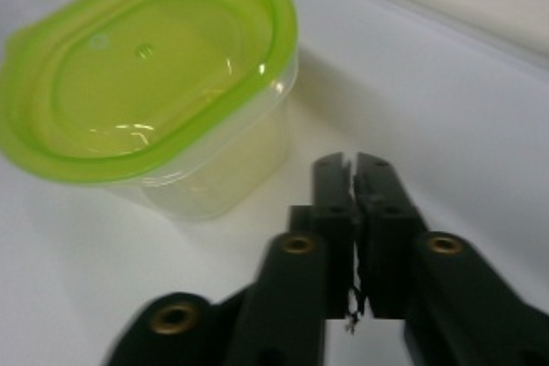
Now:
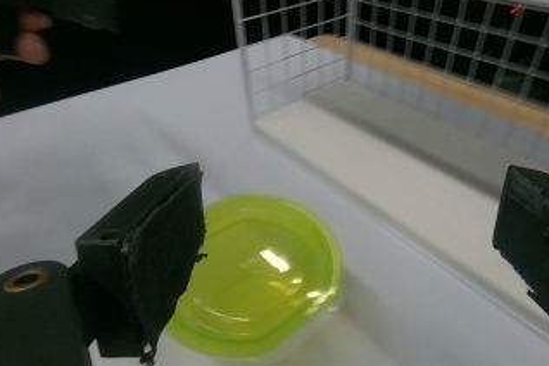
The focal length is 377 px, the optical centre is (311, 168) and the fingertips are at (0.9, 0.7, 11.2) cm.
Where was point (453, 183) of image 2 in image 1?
out of view
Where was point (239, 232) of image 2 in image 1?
[141, 15]
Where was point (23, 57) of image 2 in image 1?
out of view
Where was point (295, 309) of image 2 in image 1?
[212, 99]
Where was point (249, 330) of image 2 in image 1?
[144, 141]
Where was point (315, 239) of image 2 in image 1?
out of view
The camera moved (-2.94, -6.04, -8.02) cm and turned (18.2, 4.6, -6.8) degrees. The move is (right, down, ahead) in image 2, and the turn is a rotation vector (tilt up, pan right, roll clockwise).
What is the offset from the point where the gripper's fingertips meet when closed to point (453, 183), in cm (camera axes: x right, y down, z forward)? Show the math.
Same point in image 1: out of view, so can't triangulate
Estimated depth ≈ 33.1 cm
Right of the camera = (x − centre x) × depth / focal length = (453 − 311) × 33.1 / 377 = 12.5 cm
Down from the camera = (y − centre y) × depth / focal length = (183 − 168) × 33.1 / 377 = 1.3 cm
Offset = (right, down, depth) − fingertips = (12.5, 1.3, 33.1) − (0.9, 0.7, 11.2) = (11.6, 0.6, 21.9) cm
Between the fingers? no
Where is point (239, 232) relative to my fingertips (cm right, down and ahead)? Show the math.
Same point in image 1: (141, 15)
Lens distortion: small
Corrected for the turn = (141, 15) rotated by (-18.2, -4.6, 6.8) degrees = (131, 120)
Parallax in y = 120 − 232 = -112 px
Pixels from centre = 120 − 168 = -48 px
Depth = (focal length × move down − pixels from centre × move ahead) / parallax = (377 × (-6.04) − (-48) × (-8.02)) / (-112) = (-2277.08 − 384.96) / (-112) = -2662.04 / (-112) = 23.8 cm
Right of the camera = (x − centre x) × depth / focal length = (239 − 311) × 23.8 / 377 = -4.5 cm
Down from the camera = (y − centre y) × depth / focal length = (232 − 168) × 23.8 / 377 = 4.0 cm
Offset = (right, down, depth) − fingertips = (-4.5, 4.0, 23.8) − (0.9, 0.7, 11.2) = (-5.4, 3.3, 12.6) cm
Between the fingers? no
